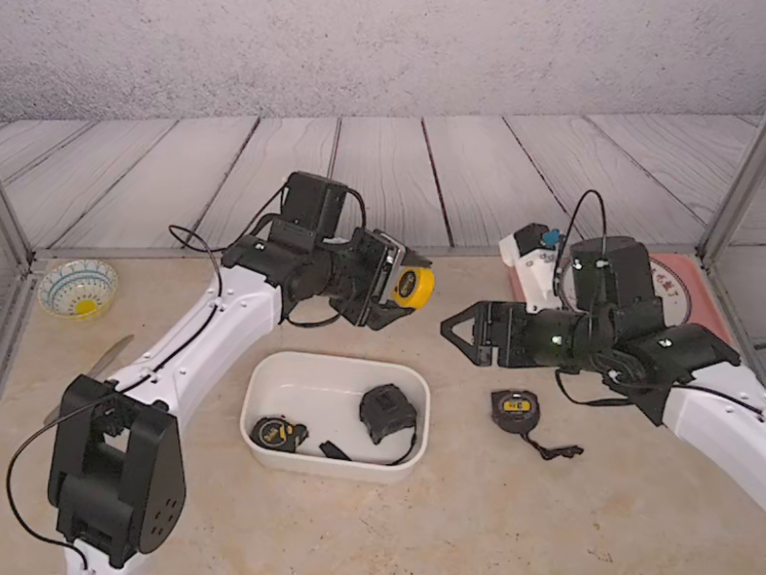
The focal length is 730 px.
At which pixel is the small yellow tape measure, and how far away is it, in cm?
(414, 287), 86.3 cm
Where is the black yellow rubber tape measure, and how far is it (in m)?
(277, 432), 0.976 m
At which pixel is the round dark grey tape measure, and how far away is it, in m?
(516, 412), 0.993 m
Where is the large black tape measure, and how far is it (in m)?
(383, 411), 0.994 m
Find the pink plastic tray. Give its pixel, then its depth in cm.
(701, 312), 114.2 cm
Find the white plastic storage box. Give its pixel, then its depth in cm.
(323, 393), 105.5 cm
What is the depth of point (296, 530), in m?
0.927
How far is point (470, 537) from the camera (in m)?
0.918
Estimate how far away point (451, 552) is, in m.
0.905
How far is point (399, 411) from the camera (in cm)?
99.5
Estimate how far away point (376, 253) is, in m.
0.809
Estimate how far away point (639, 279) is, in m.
0.631
